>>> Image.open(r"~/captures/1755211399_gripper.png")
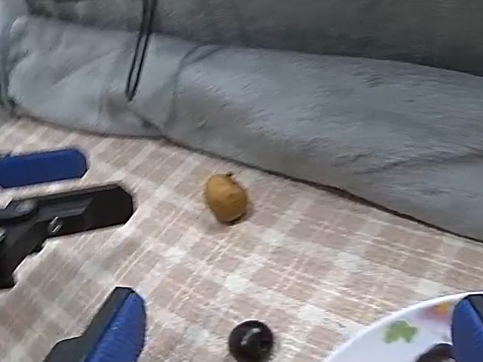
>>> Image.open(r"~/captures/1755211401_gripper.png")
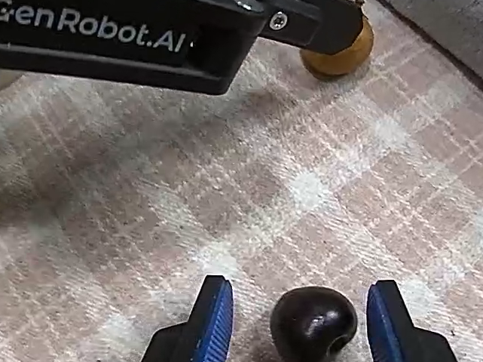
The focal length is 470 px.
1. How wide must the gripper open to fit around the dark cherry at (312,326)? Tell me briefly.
To fit around the dark cherry at (312,326), the fingers should spread 2.4 centimeters.
